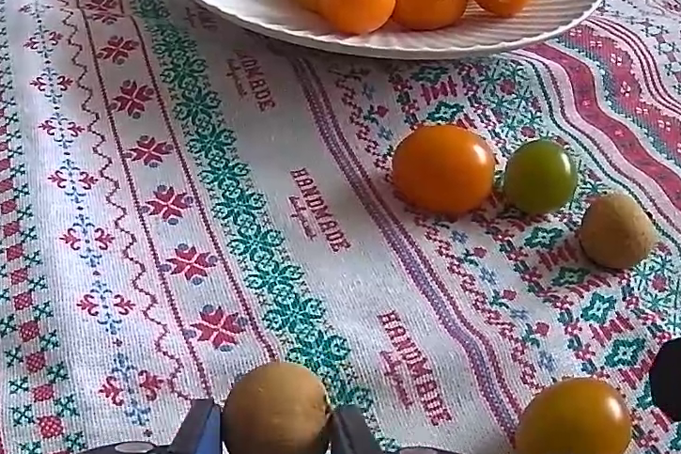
If a robot cleared objects in order of distance from the camera, farthest first, would the tan round fruit at (276, 430) be cleared before the green tomato at (542, 172)? Answer in JSON.
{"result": "no"}
Suppose a light puff of air blows the tan round fruit at (276, 430) slightly toward the camera's right. Do the tan round fruit at (276, 430) and the green tomato at (542, 172) end up closer together or further apart? Answer in JSON.
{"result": "closer together"}
Using column numbers that increase to the right, is the column of the tan round fruit at (276, 430) the bigger number compared with the yellow-orange tomato at (443, 168)? Answer in JSON.
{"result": "no"}
If a hook dragged the patterned cloth at (0, 202) horizontally until it lined up with the picture's centre, would it move right or left? Answer in JSON.
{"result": "right"}
Which vertical line of a 3x3 composition grid lies farther from the yellow-orange tomato at (443, 168): left or right? Answer in JSON.
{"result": "left"}
